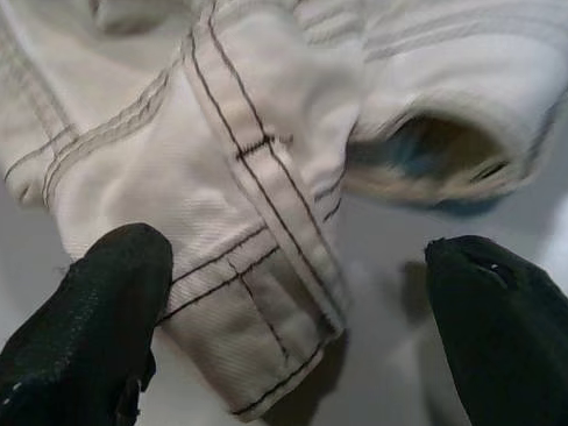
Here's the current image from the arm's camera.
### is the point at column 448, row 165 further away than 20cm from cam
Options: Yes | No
No

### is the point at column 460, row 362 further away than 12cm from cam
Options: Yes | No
No

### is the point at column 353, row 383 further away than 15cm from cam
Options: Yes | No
No

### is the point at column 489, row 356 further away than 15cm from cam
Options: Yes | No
No

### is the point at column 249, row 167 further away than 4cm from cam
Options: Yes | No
Yes

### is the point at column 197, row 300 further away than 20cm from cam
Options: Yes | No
No

